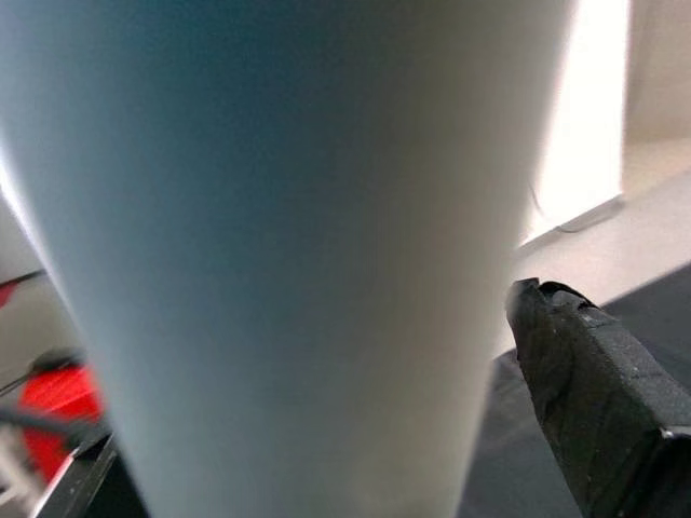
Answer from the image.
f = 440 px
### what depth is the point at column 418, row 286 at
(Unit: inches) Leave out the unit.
2.1

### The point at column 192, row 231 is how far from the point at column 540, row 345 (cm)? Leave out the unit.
6.5

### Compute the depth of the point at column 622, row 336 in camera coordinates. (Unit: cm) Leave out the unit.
6.7

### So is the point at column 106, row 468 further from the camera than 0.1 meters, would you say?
No

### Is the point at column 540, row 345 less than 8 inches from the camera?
Yes

